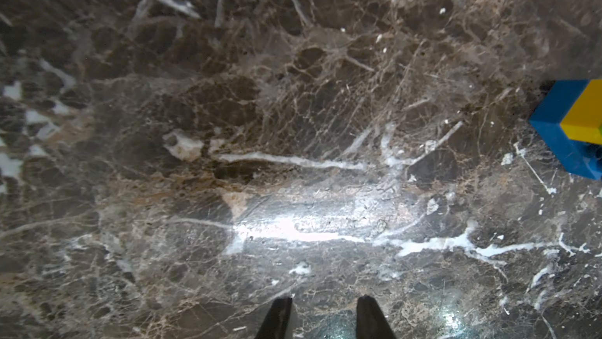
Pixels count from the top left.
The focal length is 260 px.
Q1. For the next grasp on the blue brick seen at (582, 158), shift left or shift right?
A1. right

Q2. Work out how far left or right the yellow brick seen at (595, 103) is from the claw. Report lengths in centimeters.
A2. right by 15.7 cm

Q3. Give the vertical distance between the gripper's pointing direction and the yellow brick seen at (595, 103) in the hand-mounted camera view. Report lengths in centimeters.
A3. up by 4.8 cm

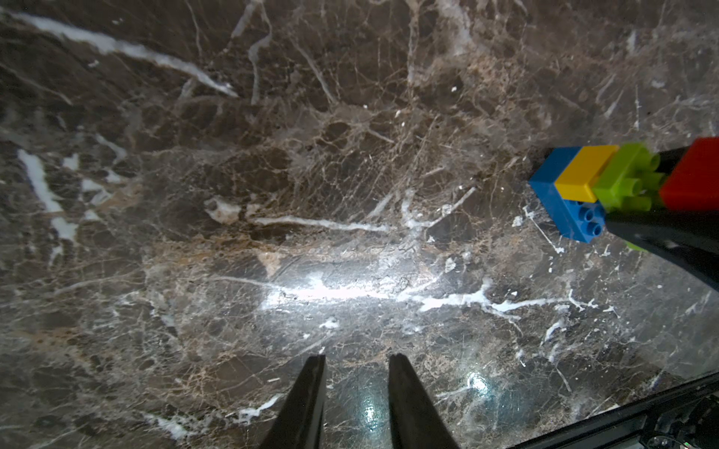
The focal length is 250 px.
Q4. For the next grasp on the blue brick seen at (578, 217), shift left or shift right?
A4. right

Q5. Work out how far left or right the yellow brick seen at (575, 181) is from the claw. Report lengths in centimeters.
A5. right by 13.8 cm

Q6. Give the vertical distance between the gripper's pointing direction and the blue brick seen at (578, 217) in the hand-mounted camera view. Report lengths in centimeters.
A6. up by 1.2 cm

